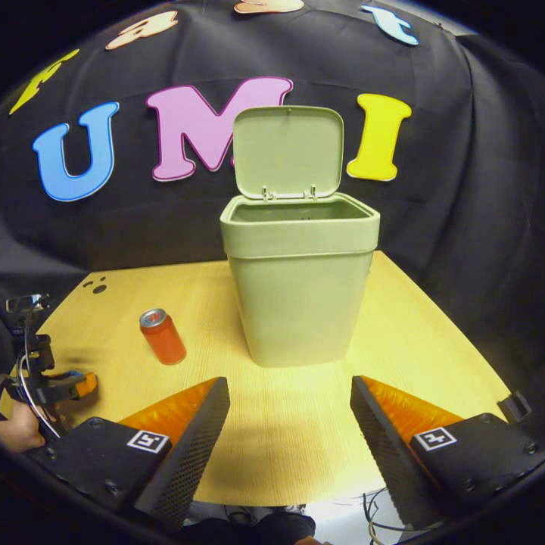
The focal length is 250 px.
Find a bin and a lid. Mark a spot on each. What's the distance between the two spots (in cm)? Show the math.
Bin: at (298, 228), depth ≈ 25.4 cm
Lid: at (288, 137), depth ≈ 35.1 cm
Offset in the image plane ≈ 21.4 cm
Depth offset = 35.1 - 25.4 = 9.7 cm
Straight-line distance = √(offset in the image plane² + depth offset²) = √(21.4² + 9.7²) = 23.5 cm
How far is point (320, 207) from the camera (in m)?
0.424
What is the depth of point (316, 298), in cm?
31.9
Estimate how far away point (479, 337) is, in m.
0.649
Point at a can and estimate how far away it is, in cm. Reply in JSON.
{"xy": [157, 326], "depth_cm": 35.7}
